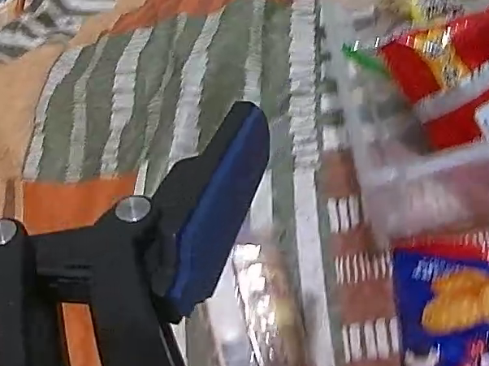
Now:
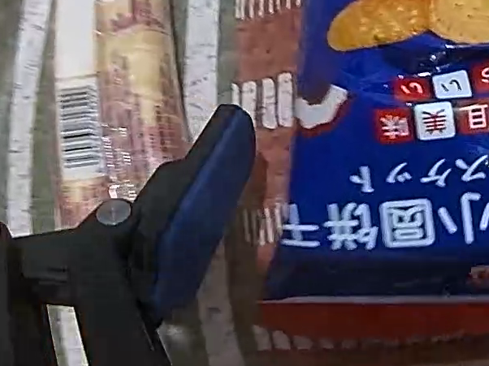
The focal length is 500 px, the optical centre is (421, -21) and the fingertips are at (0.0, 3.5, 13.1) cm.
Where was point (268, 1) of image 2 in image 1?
[361, 270]
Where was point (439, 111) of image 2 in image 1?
out of view
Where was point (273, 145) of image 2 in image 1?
out of view
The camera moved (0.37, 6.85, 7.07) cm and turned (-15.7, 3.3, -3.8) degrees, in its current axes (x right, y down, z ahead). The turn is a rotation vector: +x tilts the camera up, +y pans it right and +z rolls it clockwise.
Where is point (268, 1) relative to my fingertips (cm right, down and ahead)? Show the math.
Match in image 1: (361, 270)
Lens distortion: too large to triangulate
Depth by eye ≈ 16.6 cm
Right of the camera ≈ -5.3 cm
Down from the camera ≈ 0.7 cm
From the fingertips = (right, down, depth) - fingertips = (-5.3, 0.7, 16.6) - (0.0, 3.5, 13.1) = (-5.3, -2.8, 3.5) cm
Would closing now pinch that exact spot? no
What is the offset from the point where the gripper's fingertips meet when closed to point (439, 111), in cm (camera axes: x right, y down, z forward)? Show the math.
Match in image 1: out of view, so can't triangulate
Depth by eye ≈ 10.2 cm
Right of the camera = (x - centre x) * depth / focal length = (439 - 421) * 10.2 / 500 = 0.4 cm
Down from the camera = (y - centre y) * depth / focal length = (111 - (-21)) * 10.2 / 500 = 2.7 cm
From the fingertips = (right, down, depth) - fingertips = (0.4, 2.7, 10.2) - (0.0, 3.5, 13.1) = (0.4, -0.8, -2.9) cm
Would closing now pinch that exact spot? maybe
